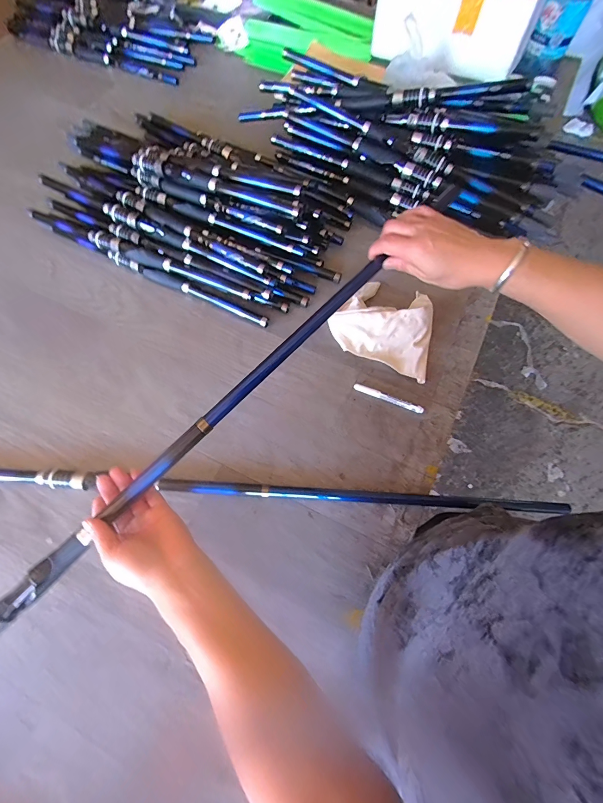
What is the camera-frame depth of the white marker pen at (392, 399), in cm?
59.6
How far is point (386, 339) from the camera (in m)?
0.608
